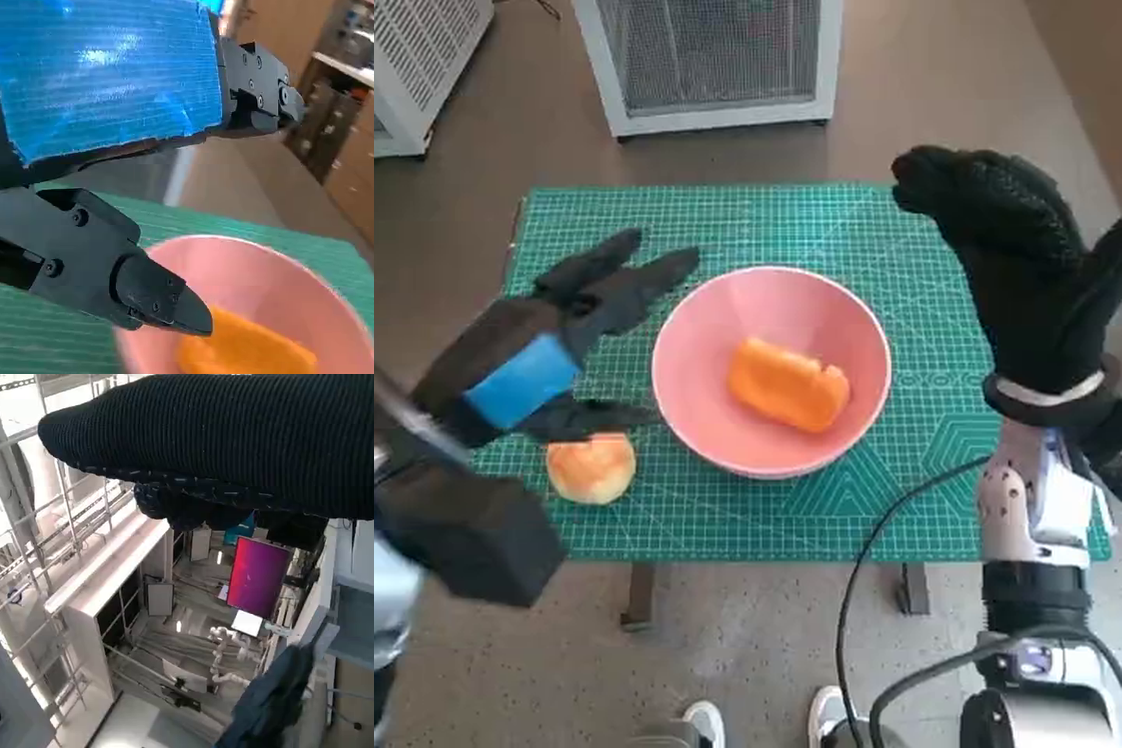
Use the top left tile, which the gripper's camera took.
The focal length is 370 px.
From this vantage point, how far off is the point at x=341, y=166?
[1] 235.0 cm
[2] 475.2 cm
[1]
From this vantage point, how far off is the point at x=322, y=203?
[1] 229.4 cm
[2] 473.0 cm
[1]
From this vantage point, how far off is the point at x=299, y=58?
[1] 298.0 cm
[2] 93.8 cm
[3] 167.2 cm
[1]
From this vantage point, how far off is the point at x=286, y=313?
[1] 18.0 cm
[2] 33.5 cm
[2]
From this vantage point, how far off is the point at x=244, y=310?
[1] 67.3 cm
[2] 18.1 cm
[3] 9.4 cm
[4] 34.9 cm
[4]
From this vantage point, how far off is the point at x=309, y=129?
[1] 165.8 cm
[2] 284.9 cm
[2]
